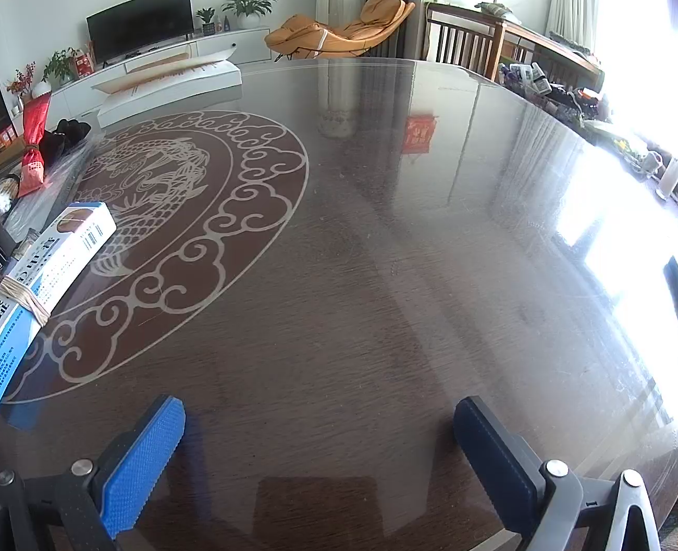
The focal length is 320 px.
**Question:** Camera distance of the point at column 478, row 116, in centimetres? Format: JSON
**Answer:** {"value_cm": 34.4}

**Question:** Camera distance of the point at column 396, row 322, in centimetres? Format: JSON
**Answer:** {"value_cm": 14.0}

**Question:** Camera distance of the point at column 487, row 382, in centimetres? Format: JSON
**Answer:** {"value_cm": 12.3}

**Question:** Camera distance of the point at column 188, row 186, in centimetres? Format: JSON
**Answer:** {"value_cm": 20.5}

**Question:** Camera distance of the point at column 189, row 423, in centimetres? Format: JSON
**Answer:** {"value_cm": 10.4}

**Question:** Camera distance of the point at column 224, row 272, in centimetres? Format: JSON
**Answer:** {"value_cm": 15.4}

